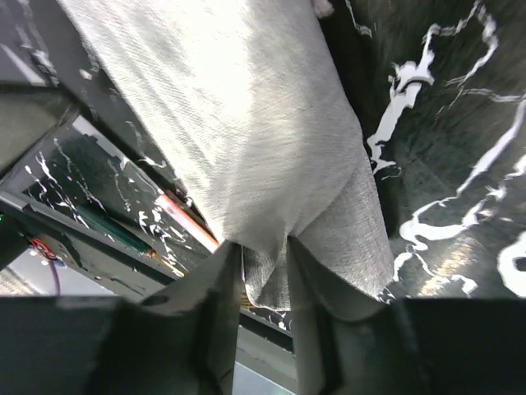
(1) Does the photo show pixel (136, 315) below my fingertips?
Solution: Yes
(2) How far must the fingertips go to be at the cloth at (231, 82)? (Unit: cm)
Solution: Around 7.1 cm
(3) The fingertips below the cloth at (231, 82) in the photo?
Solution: Yes
